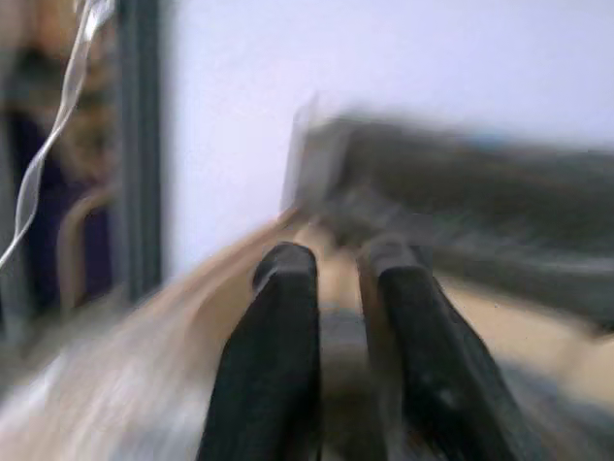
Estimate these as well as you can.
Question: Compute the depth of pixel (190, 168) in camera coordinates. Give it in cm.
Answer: 71 cm.

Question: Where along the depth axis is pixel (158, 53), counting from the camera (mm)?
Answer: 624 mm.

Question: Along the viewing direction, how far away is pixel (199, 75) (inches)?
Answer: 25 in.

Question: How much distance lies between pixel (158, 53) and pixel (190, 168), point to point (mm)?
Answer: 195 mm.

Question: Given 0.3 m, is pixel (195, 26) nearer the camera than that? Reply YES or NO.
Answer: NO.

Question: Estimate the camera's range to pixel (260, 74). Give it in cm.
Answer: 59 cm.

